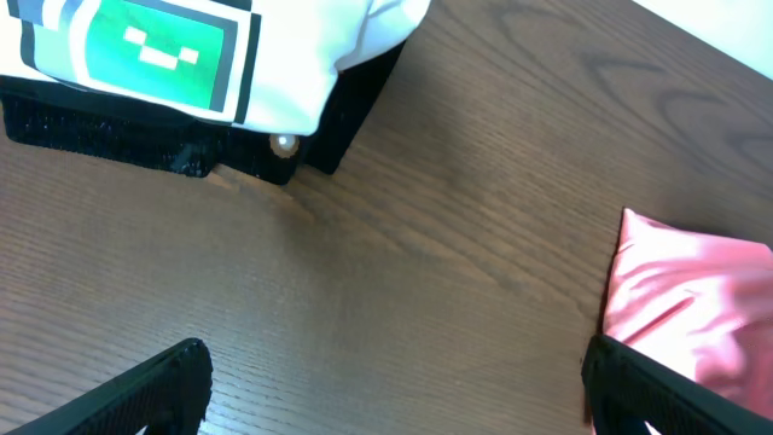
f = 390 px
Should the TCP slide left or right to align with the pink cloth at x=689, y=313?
Right

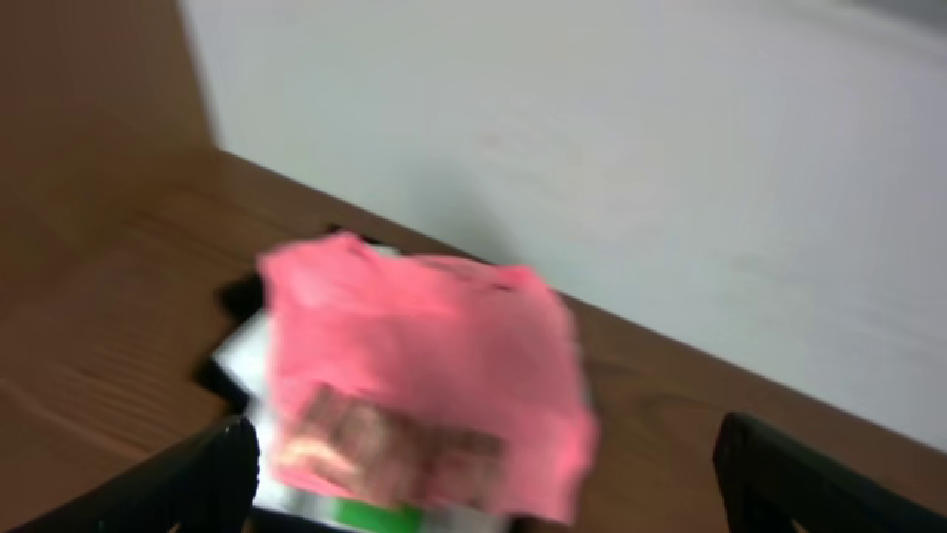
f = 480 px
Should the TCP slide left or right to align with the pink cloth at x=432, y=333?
Left

